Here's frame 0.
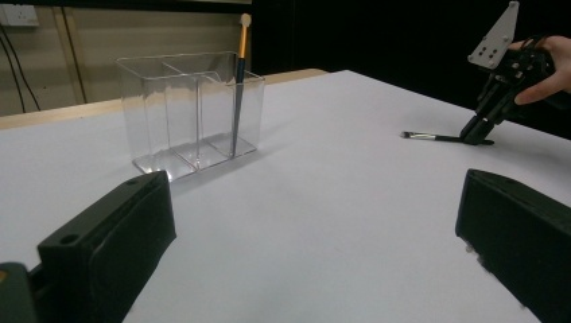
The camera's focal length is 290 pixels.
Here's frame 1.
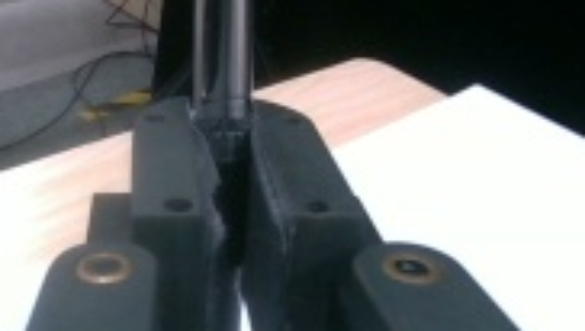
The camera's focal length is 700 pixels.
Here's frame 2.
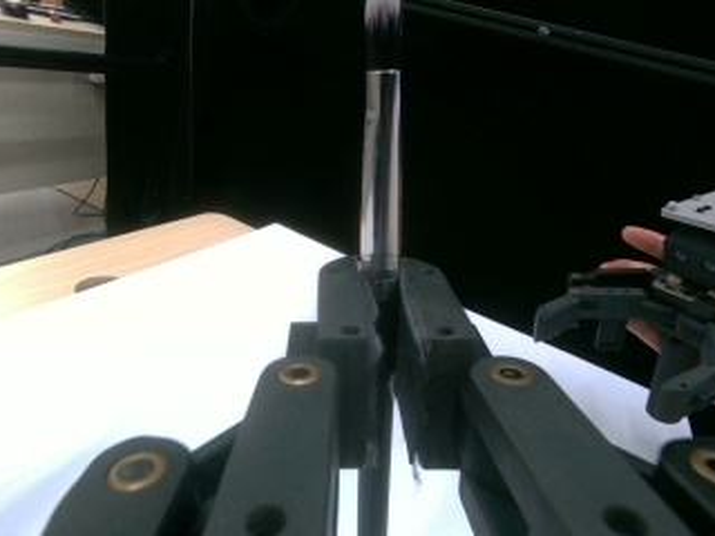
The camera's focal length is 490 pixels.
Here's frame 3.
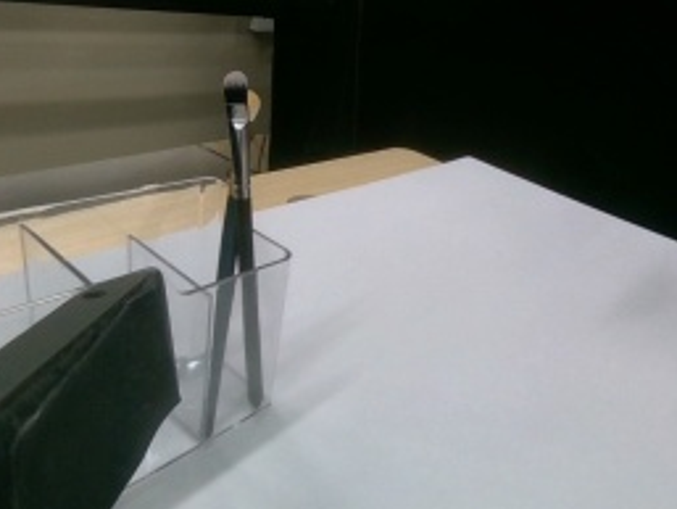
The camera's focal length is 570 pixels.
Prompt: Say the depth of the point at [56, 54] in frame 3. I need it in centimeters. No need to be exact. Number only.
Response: 145

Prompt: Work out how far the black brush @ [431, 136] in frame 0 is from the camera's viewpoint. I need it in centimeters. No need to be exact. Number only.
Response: 45

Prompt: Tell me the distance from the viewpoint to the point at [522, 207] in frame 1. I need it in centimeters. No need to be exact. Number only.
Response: 47

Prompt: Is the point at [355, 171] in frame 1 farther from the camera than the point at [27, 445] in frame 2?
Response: Yep

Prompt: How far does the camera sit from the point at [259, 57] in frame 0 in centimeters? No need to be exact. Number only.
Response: 155

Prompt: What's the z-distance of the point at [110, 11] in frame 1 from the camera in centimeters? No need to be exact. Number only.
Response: 212

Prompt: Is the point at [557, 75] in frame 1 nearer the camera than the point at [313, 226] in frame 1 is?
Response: Nope

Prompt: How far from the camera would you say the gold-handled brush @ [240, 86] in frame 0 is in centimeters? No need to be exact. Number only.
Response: 29

